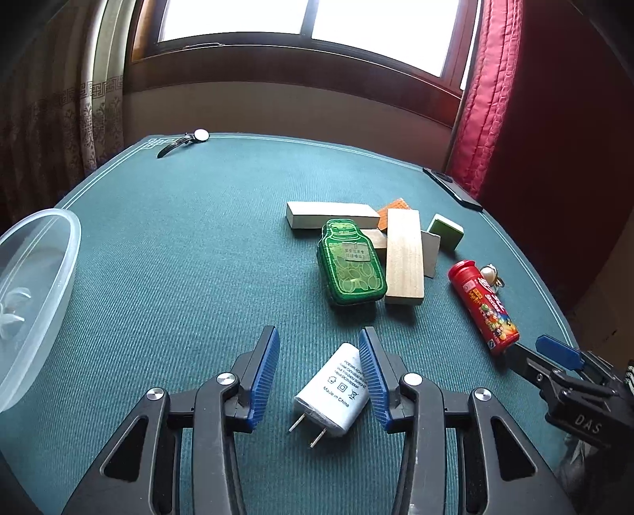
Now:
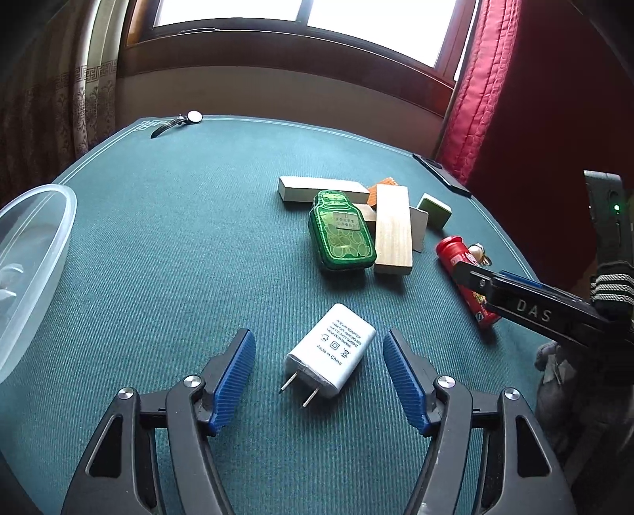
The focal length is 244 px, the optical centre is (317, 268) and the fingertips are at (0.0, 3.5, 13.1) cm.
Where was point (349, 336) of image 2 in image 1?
[357, 377]
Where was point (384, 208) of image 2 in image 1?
[395, 234]
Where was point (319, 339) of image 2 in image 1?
[326, 381]
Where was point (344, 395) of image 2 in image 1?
[352, 435]
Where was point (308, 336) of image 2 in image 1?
[315, 379]
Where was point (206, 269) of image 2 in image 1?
[213, 304]
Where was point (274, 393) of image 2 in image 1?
[282, 433]
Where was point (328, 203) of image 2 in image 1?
[337, 233]
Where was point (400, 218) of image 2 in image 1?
[412, 245]
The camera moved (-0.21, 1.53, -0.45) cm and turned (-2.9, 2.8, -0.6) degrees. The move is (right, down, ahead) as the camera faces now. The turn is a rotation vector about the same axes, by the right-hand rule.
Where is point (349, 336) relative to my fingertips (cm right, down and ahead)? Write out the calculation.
In image 1: (357, 377)
Lens distortion: too large to triangulate
Depth by eye ≈ 12.1 cm
Right of the camera ≈ 1.7 cm
Down from the camera ≈ 3.5 cm
From the fingertips = (right, down, depth) − fingertips = (1.7, 3.5, 12.1) − (0.0, 3.5, 13.1) = (1.7, 0.0, -1.0) cm
Between the fingers? yes
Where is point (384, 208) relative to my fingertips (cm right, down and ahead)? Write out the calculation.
In image 1: (395, 234)
Lens distortion: too large to triangulate
Depth by eye ≈ 20.6 cm
Right of the camera ≈ 6.0 cm
Down from the camera ≈ -5.3 cm
From the fingertips = (right, down, depth) − fingertips = (6.0, -5.3, 20.6) − (0.0, 3.5, 13.1) = (6.0, -8.8, 7.5) cm
Between the fingers? no
